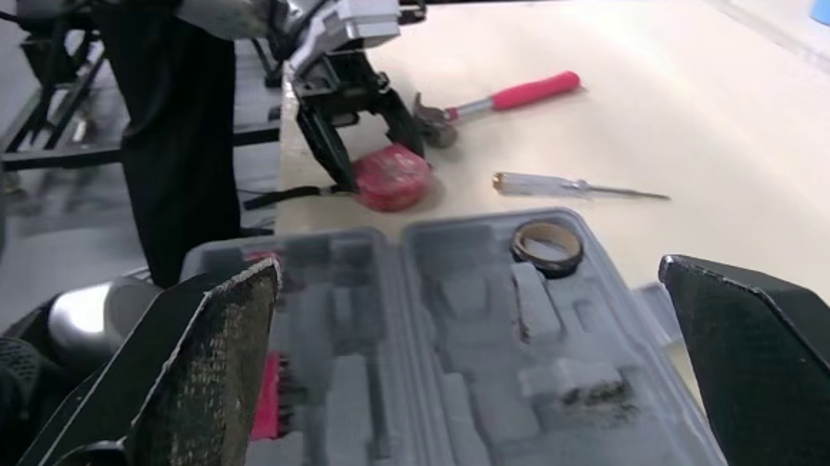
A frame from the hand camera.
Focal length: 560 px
Between the black tape roll at (546, 233) and the screwdriver at (507, 183), the nearer to the camera turns out to be the black tape roll.
Width-wise, the black tape roll at (546, 233) comes in at 4.2 cm.
The segment joining the screwdriver at (507, 183) and the black tape roll at (546, 233) has a length of 7.1 cm.
